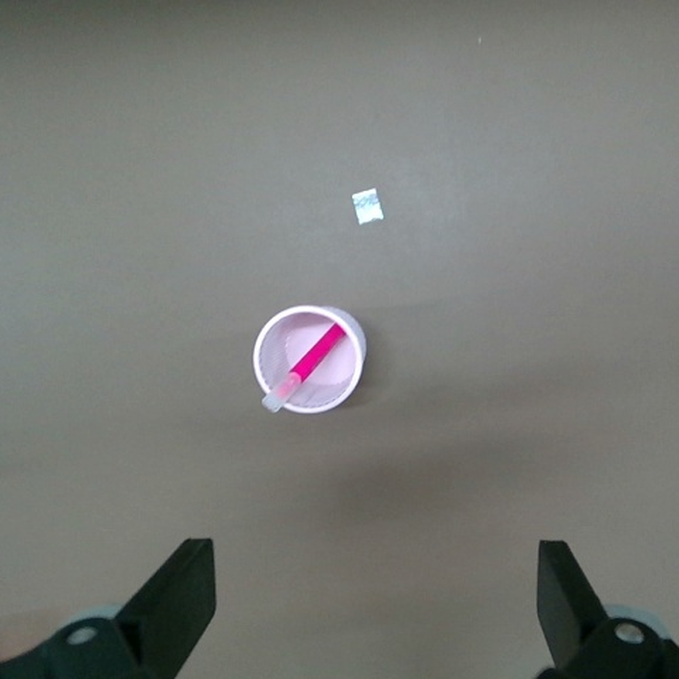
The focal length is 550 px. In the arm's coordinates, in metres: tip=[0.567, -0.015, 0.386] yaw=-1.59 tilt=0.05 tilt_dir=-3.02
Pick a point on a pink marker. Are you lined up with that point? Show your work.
Pink marker: at (316, 354)
Spot straight below the gripper: (400, 355)
Gap right in the picture ≈ -0.073 m
Gap up in the picture ≈ 0.013 m
Picture right, in the arm's axes = (cos(yaw), sin(yaw)) = (cos(-1.59), sin(-1.59)) = (-0.019, -1.000)
Picture up, in the arm's axes = (-sin(yaw), cos(yaw)) = (1.000, -0.019)
Move = gap right · picture right + gap up · picture up = -0.073 · (-0.019, -1.000) + 0.013 · (1.000, -0.019) = (0.014, 0.073) m
Target = tip + move = (0.567, -0.015) + (0.014, 0.073) = (0.581, 0.058) m
Length of the move = √(0.014² + 0.073²) = 0.074 m
Lined up (within 0.02 m)? 0.074 ≥ 0.02, so no
